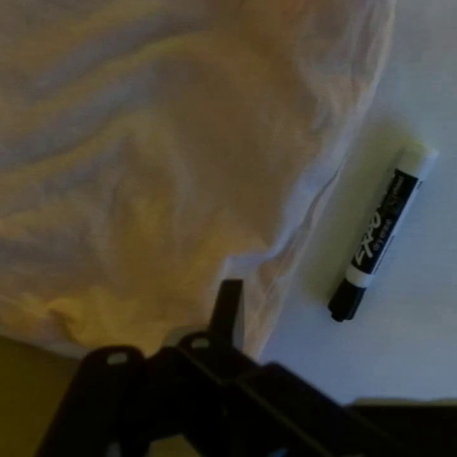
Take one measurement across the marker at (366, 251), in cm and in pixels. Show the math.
True size: about 12.2 cm
Endpoints: (332, 317), (422, 148)
Apparent size = sqrt((422 - 332)^2 + (317 - 148)^2) = 191 px
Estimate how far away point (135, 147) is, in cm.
26.8
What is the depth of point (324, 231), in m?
0.295
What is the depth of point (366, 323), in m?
0.315
